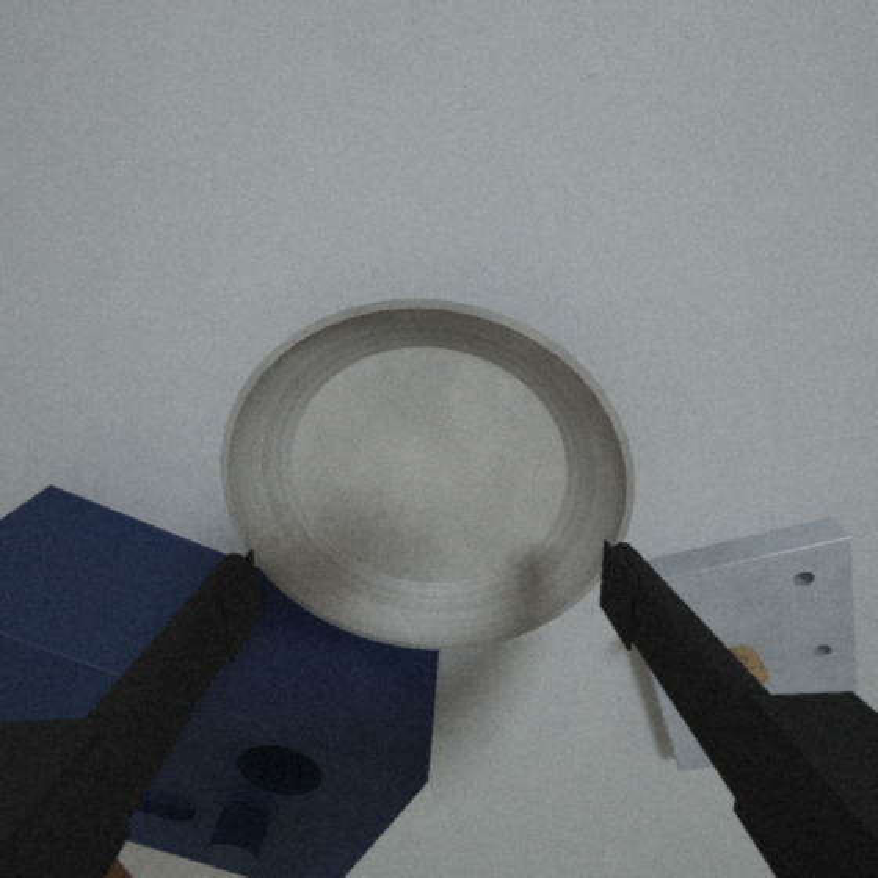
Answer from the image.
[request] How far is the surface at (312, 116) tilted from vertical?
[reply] 90 deg
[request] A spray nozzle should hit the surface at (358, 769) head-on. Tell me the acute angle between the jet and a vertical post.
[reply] 1 deg
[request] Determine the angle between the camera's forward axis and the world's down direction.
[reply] 27 deg
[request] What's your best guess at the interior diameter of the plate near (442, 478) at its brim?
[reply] 15 centimeters
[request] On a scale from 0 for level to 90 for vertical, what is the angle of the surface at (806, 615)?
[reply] 0 deg
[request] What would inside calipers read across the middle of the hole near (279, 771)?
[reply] 3 centimeters
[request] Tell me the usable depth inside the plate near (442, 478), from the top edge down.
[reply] 2 centimeters
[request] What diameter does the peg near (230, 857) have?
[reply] 2 centimeters
